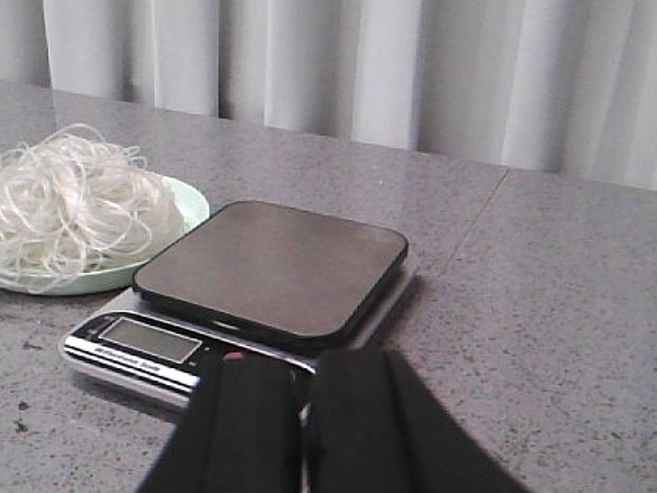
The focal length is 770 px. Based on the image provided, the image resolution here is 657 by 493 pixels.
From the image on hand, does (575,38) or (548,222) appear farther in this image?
(575,38)

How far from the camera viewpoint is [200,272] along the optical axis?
463 mm

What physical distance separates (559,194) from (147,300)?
40.4 cm

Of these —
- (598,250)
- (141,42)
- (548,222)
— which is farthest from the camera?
(141,42)

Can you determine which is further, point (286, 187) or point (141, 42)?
point (141, 42)

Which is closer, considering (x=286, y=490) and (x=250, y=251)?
(x=286, y=490)

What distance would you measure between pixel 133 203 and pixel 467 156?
1.305 feet

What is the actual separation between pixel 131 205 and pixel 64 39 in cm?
50.5

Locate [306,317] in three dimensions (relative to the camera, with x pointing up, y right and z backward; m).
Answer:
(-0.039, -0.012, -0.424)

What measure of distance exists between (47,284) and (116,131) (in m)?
0.362

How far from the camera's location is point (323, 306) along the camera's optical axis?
435mm

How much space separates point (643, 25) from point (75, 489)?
597 millimetres

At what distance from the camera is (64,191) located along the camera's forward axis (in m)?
0.497

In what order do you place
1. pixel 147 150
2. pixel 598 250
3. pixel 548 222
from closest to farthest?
pixel 598 250 → pixel 548 222 → pixel 147 150

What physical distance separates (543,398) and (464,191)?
29.7 centimetres

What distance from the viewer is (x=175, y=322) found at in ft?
1.437

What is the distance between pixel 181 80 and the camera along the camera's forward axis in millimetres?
873

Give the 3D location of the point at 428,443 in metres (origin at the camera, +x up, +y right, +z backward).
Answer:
(-0.021, 0.011, -0.085)

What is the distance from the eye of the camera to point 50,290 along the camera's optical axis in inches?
19.22

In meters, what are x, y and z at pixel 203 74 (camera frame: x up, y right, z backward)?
(0.197, -0.143, -0.863)

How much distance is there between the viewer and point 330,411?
0.314 ft

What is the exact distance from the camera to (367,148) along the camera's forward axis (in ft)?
2.578

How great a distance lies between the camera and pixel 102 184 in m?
0.507
